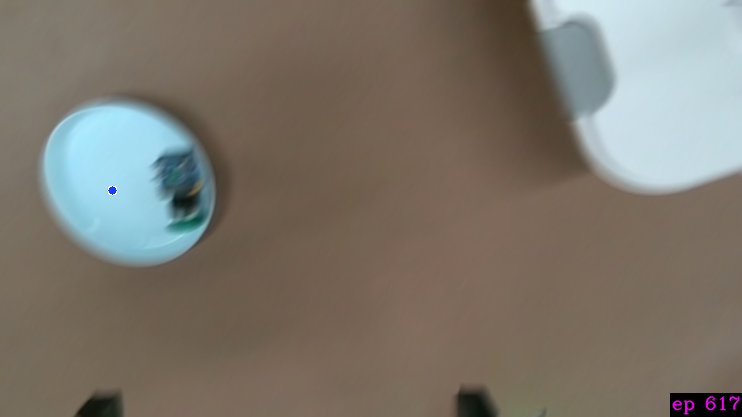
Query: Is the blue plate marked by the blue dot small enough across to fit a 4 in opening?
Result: no
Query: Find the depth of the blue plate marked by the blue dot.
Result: approx. 24.3 in
